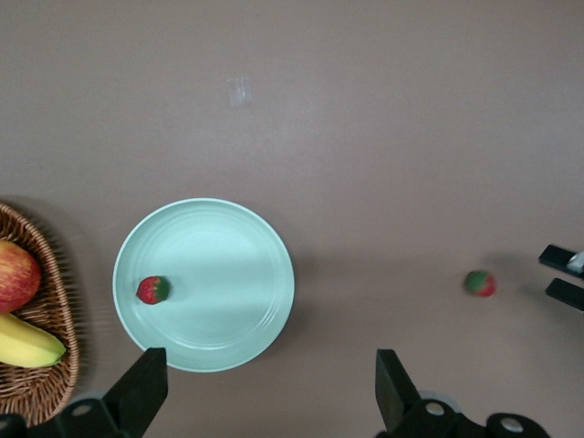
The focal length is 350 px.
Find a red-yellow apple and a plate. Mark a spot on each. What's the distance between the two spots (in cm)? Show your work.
Red-yellow apple: pixel (19, 266), depth ≈ 34.5 cm
Plate: pixel (224, 260), depth ≈ 41.0 cm
Difference in the image plane ≈ 18.9 cm
Depth difference = 41.0 - 34.5 = 6.5 cm
Straight-line distance = sqrt(difference in the image plane^2 + depth difference^2) = sqrt(18.9^2 + 6.5^2) = 20.0 cm
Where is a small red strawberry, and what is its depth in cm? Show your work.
Location: (155, 287)
Edge pixels: (137, 290), (169, 290)
Apparent size = 169 - 137 = 32 px
True size ≈ 3.3 cm
Distance from the camera = focal length * true size / apparent size = 350 * 3.3 / 32 = 36.1 cm
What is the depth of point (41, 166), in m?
0.391
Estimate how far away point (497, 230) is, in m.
0.431
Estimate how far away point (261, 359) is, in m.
0.427
